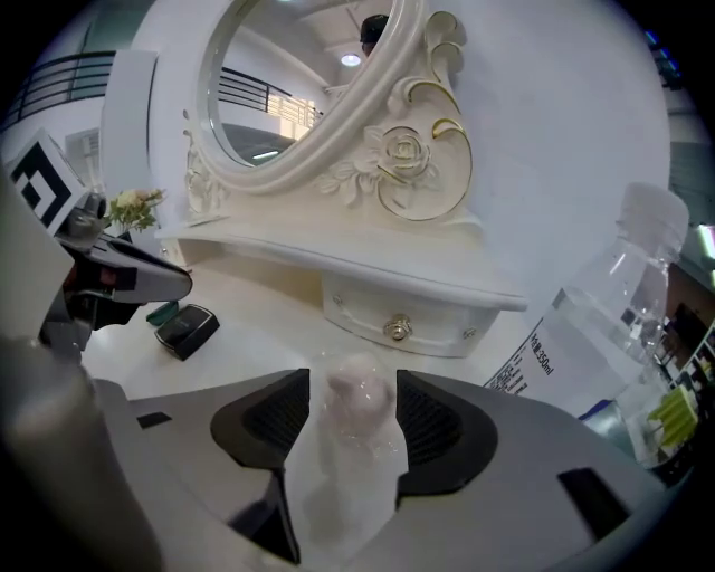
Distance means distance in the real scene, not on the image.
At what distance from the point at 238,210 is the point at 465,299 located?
0.422 metres

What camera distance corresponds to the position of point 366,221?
230mm

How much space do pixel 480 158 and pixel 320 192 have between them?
0.724ft

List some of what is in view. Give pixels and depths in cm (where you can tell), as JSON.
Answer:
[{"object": "clear water bottle", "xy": [609, 325]}, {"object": "metal knob", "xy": [397, 330], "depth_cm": 13.8}]

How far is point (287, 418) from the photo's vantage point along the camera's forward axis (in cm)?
6.9

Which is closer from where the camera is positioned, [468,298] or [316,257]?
[468,298]

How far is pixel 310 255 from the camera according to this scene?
0.472ft

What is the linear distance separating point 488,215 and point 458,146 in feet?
0.298

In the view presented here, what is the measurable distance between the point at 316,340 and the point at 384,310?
7.9 centimetres

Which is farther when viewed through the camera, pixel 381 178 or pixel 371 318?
pixel 381 178

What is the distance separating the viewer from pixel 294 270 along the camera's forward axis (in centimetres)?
29.8

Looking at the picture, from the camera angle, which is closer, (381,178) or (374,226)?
(381,178)

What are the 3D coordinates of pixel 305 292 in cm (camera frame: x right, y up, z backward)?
(-7.4, -0.7, -24.5)

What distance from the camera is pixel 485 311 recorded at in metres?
0.119

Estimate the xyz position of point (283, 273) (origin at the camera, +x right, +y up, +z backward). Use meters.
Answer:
(-0.129, 0.026, -0.290)

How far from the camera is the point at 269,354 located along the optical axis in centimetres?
15.0

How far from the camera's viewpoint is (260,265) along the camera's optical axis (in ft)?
1.032

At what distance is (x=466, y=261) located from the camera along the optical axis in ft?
0.510
